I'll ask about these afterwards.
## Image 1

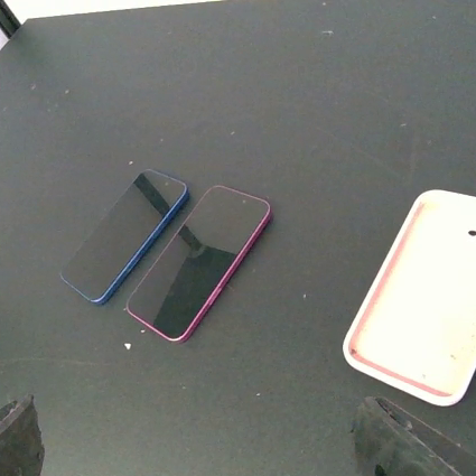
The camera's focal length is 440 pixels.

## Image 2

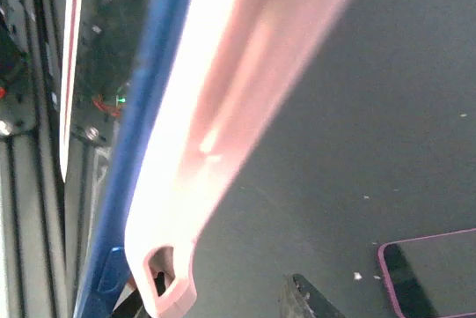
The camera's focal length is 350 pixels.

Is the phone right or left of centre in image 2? right
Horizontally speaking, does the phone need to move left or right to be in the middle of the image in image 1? right
